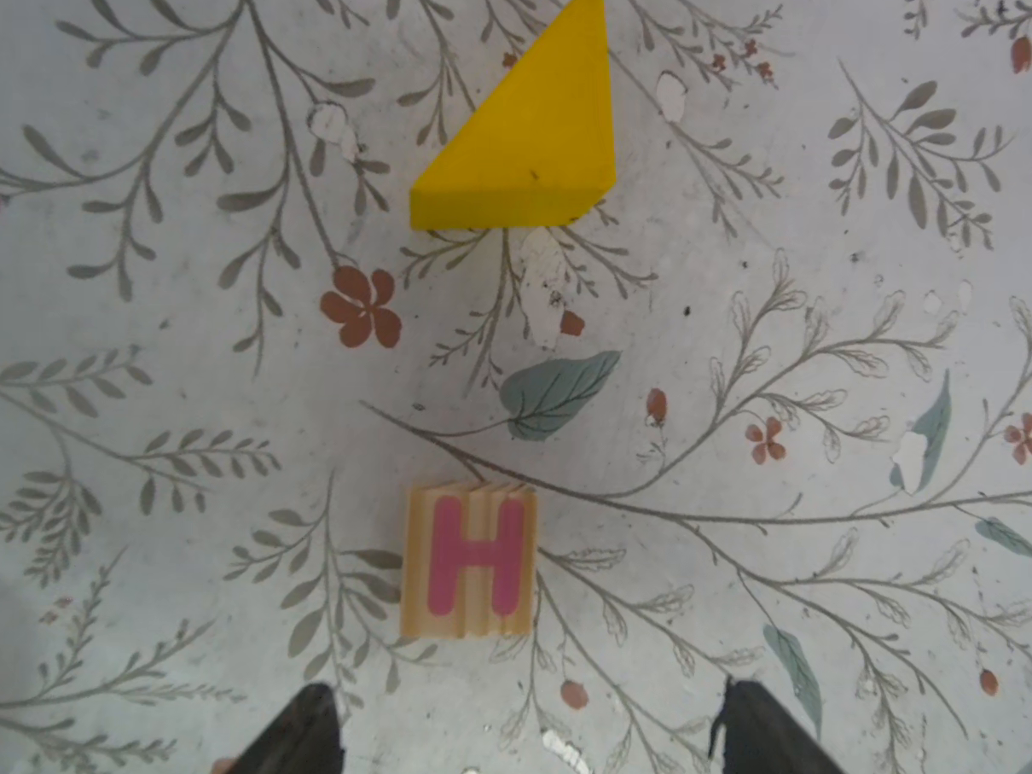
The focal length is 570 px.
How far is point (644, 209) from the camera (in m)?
0.148
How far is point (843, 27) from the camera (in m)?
0.159
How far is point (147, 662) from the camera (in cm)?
12.6
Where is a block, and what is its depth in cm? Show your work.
Pixel: (525, 167)
Edge pixels: (494, 91), (609, 189)
Size in pixels = sqrt((609 - 494)^2 + (189 - 91)^2) = 151 px
Actual size: about 2.8 cm
Distance = focal length * actual size / size in pixels = 570 * 2.8 / 151 = 10.6 cm
